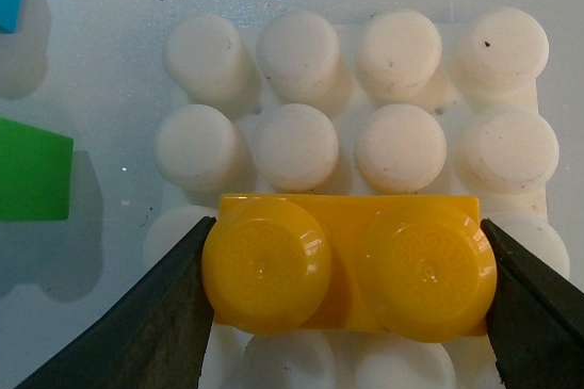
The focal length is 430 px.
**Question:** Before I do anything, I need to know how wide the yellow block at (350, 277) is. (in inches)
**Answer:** 1.1 in wide.

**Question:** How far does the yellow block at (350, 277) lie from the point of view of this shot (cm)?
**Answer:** It's roughly 8.9 cm from the lens.

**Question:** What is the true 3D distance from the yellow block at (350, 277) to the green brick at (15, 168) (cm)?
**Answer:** The distance is about 10.8 cm.

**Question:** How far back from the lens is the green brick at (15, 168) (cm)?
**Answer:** I'd say 12.9 cm.

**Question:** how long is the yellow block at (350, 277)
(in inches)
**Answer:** I'd guess 2.2 in.

